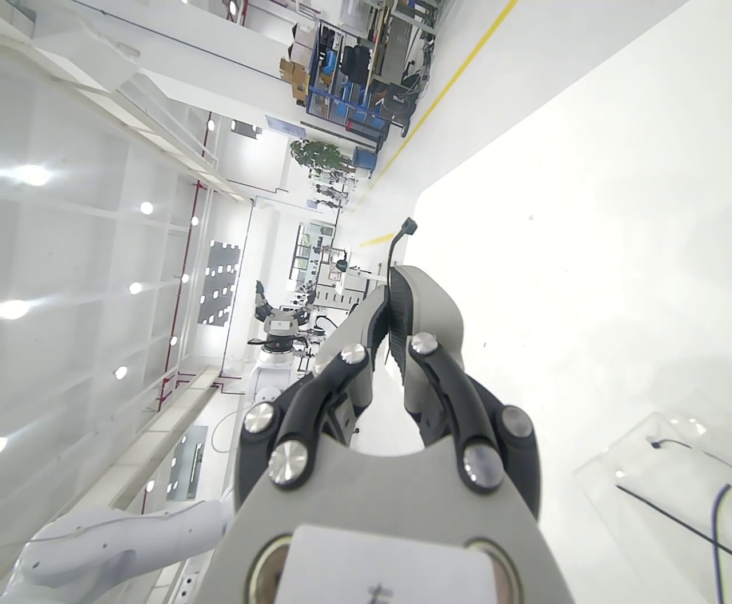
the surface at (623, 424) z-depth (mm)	226
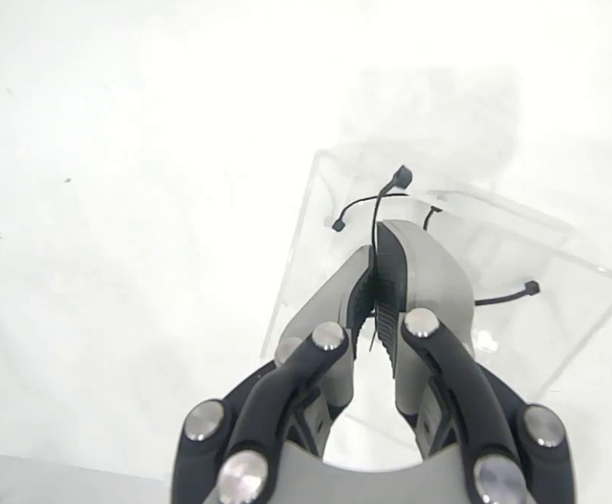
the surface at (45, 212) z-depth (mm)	226
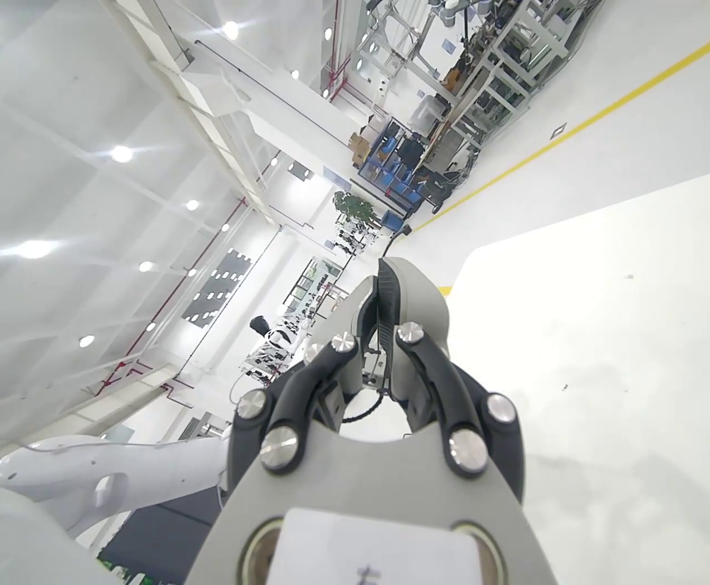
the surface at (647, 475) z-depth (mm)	272
